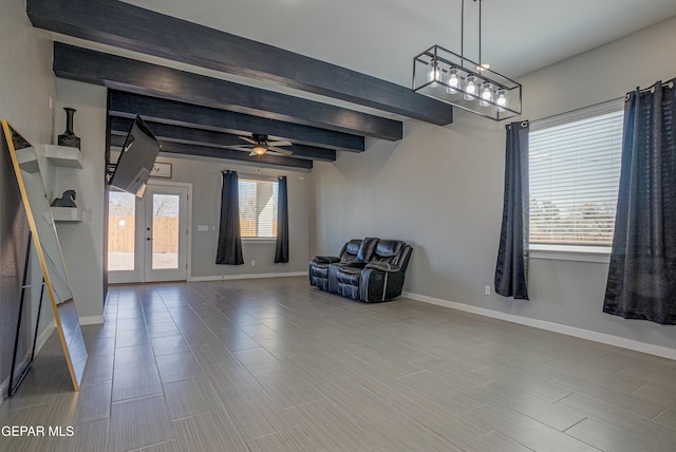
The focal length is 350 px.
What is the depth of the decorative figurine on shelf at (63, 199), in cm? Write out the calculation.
Endpoints: (51, 203), (76, 203)
Real span ≈ 26.4 cm
Apparent span = 76 - 51 = 25 px
Depth = focal length * real span / apparent span = 350 * 26.4 / 25 = 369.6 cm
